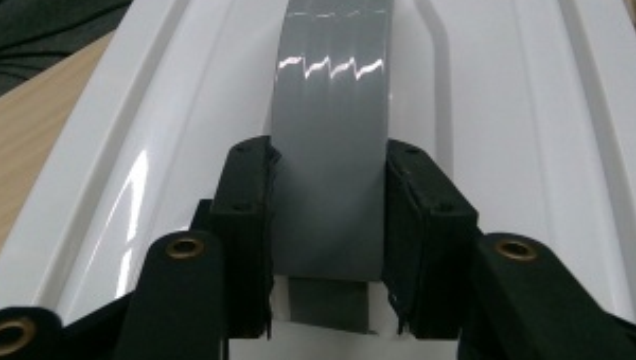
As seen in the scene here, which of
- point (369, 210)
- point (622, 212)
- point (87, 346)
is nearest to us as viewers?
point (87, 346)

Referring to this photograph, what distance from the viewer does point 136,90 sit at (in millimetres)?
185

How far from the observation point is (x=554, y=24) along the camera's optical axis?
21.0 cm

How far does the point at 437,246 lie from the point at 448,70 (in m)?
0.138

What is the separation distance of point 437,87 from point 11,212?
251 millimetres

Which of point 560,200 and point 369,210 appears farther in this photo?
point 560,200

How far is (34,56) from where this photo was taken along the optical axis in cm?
120.0

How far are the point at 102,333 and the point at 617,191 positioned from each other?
16.8 cm

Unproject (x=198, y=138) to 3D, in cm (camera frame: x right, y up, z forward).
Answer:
(-4.8, 1.7, 18.1)

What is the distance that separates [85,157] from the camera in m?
0.165

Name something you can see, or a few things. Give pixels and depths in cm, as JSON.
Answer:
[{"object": "white lid", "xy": [526, 60], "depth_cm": 20.2}]

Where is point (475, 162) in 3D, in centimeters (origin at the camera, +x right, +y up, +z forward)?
(5.9, 0.7, 17.9)

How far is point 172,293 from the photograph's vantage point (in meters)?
0.060

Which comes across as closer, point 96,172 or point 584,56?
point 96,172

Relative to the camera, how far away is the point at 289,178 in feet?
0.333

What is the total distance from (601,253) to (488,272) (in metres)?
0.110

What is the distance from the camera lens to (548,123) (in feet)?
0.611

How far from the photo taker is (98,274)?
15.1cm
